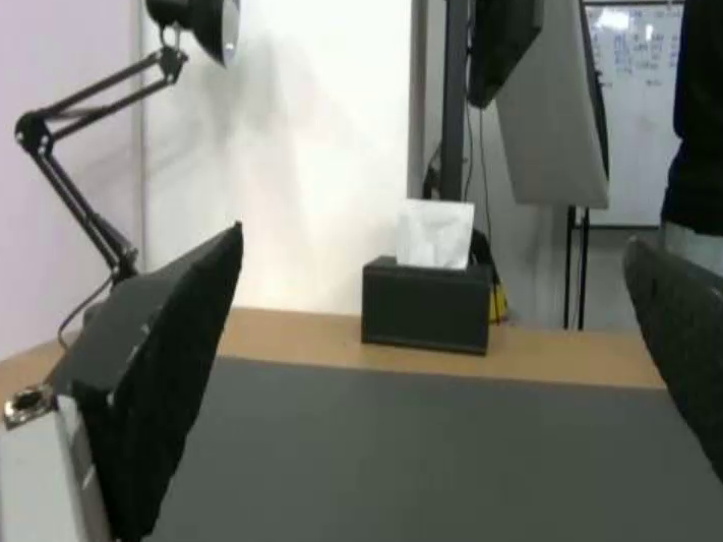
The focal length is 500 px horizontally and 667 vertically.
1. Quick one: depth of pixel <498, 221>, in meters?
3.163
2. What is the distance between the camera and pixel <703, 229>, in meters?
1.268
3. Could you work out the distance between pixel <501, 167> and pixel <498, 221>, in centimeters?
26.1
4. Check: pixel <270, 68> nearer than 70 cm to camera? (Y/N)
N
